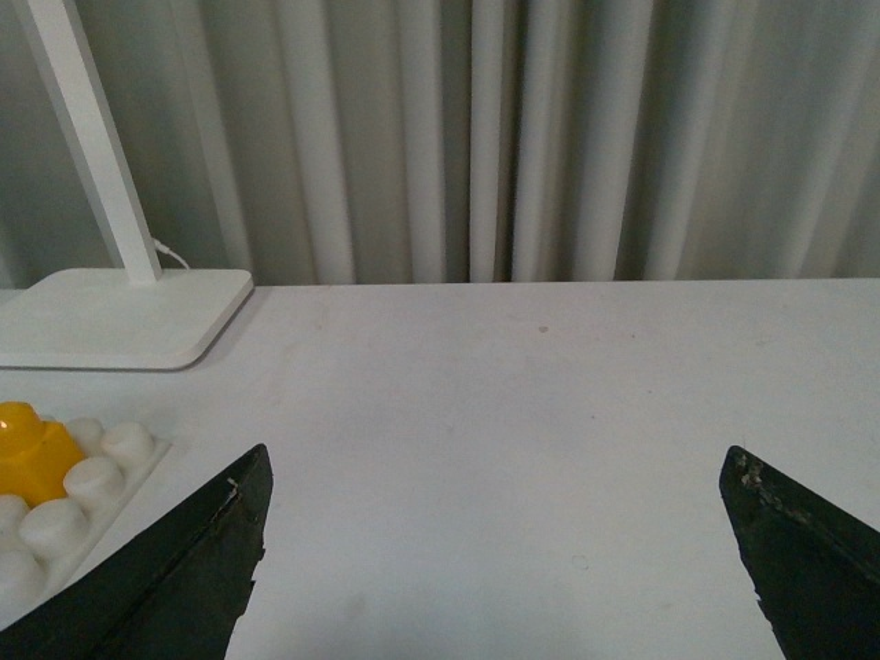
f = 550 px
left or right of the jaws: the yellow block Left.
